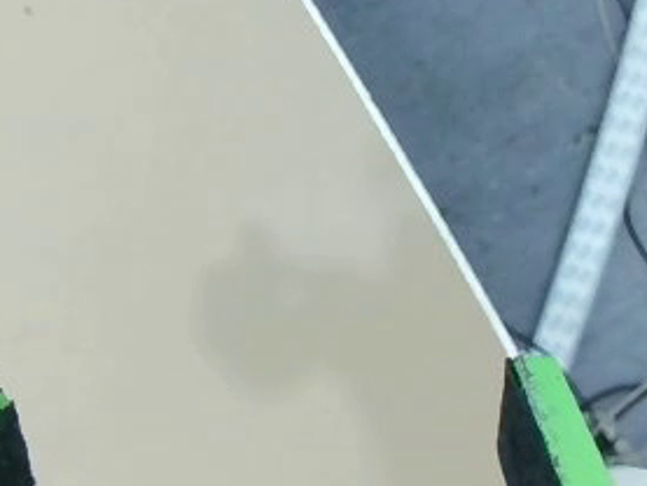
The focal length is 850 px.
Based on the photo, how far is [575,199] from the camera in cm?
99.1

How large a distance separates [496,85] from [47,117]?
76.3cm

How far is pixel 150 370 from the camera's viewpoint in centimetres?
31.7

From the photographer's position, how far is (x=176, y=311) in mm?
317

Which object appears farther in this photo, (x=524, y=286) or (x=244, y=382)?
(x=524, y=286)

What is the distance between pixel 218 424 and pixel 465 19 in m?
0.803

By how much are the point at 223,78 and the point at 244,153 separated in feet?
0.099

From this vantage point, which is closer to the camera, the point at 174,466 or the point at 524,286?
the point at 174,466

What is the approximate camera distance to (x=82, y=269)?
32.2 centimetres

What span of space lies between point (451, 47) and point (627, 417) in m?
0.500

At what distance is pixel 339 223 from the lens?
1.020 feet

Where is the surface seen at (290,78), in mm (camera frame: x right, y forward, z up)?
(-12, 314, 62)

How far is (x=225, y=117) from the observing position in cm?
31.7

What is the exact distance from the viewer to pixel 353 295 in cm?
30.9

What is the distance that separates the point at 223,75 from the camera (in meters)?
0.317

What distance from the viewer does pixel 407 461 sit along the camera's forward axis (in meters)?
0.304

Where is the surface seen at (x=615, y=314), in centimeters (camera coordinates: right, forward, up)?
(35.3, 98.3, -8.8)

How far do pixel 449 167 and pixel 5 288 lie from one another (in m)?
0.746

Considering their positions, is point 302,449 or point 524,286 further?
point 524,286

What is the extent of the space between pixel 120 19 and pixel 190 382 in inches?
5.70

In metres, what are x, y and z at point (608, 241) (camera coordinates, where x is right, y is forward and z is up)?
(0.343, 0.983, 0.000)
